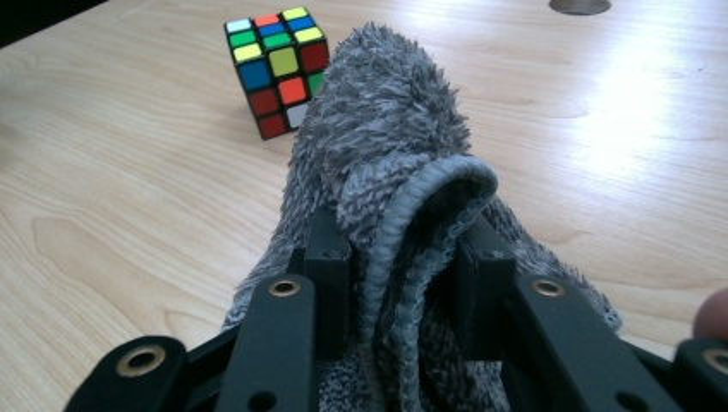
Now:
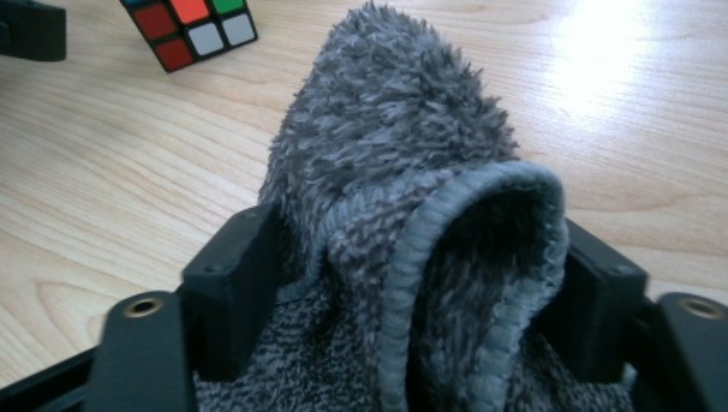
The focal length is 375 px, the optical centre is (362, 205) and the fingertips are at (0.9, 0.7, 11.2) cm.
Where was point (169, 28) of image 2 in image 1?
[273, 106]
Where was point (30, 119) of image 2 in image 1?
[150, 172]
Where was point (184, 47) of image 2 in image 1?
[280, 120]
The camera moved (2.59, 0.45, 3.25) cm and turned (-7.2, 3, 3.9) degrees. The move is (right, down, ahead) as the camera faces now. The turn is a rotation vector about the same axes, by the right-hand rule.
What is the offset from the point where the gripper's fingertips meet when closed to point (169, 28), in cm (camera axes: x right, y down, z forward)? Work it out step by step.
Match in image 1: (273, 106)
Lens distortion: small
Corrected for the turn = (273, 106) rotated by (7.2, -3, -3.9) degrees = (239, 59)
Parallax in x = 239 - 169 = 70 px
Pixels from centre = 239 - 362 = -123 px
Depth = (focal length * move right - pixels from centre * move ahead) / parallax = (375 * 2.59 - (-123) * 3.25) / 70 = (971.25 - (-399.75)) / 70 = 1371 / 70 = 19.6 cm
Right of the camera ~ -10.2 cm
Down from the camera ~ -9.4 cm
Offset = (right, down, depth) - fingertips = (-10.2, -9.4, 19.6) - (0.9, 0.7, 11.2) = (-11.1, -10.1, 8.4) cm
Would closing now pinch that exact spot? no
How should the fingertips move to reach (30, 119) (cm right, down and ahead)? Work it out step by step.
Match in image 1: (150, 172)
Lens distortion: small
Corrected for the turn = (150, 172) rotated by (7.2, -3, -3.9) degrees = (116, 138)
Parallax in x = 116 - 30 = 86 px
Pixels from centre = 116 - 362 = -246 px
Depth = (focal length * move right - pixels from centre * move ahead) / parallax = (375 * 2.59 - (-246) * 3.25) / 86 = (971.25 - (-799.5)) / 86 = 1770.75 / 86 = 20.6 cm
Right of the camera ~ -18.5 cm
Down from the camera ~ -4.8 cm
Offset = (right, down, depth) - fingertips = (-18.5, -4.8, 20.6) - (0.9, 0.7, 11.2) = (-19.4, -5.5, 9.4) cm
Would closing now pinch that exact spot? no
